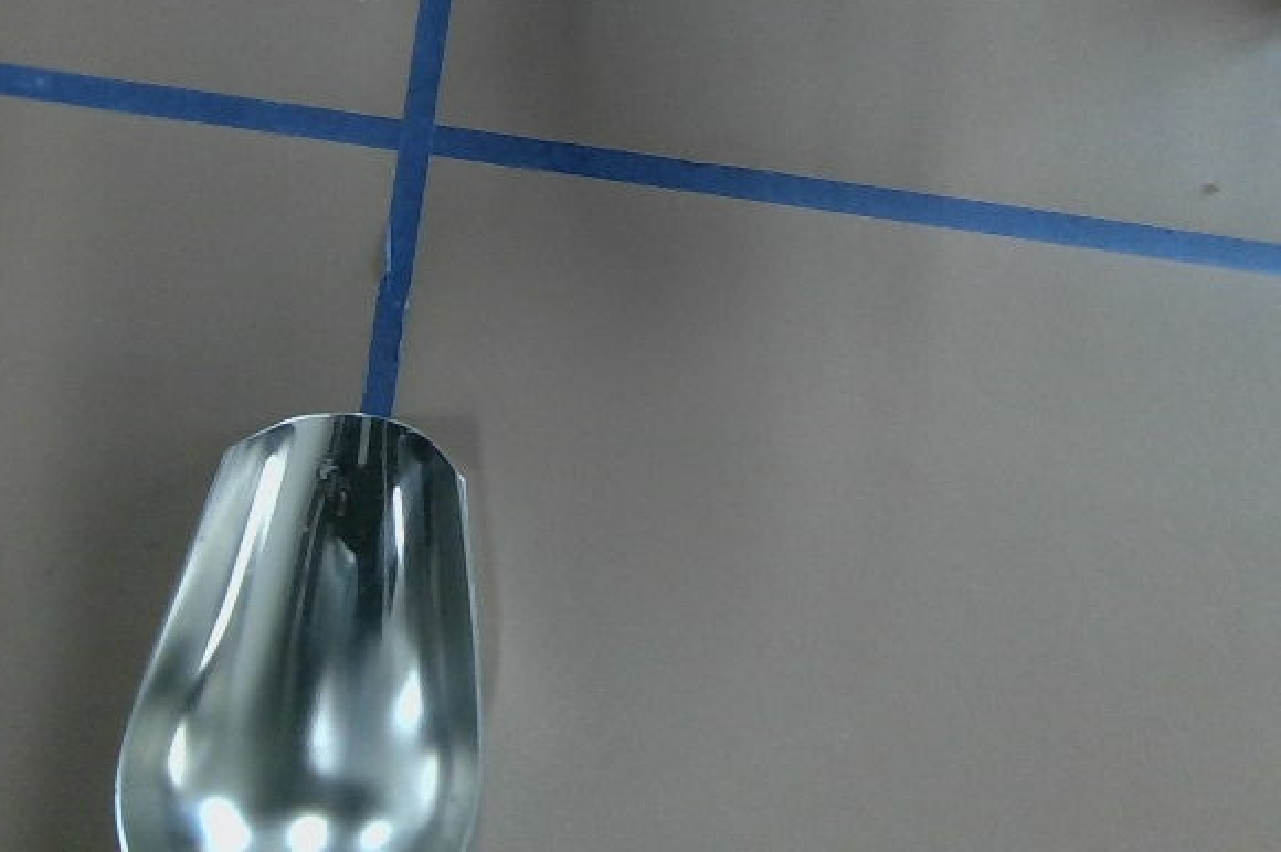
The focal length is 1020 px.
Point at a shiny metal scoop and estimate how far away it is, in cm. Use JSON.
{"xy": [305, 720], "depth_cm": 28.7}
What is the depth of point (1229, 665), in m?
0.330
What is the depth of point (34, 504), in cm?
31.5
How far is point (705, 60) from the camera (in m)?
0.330
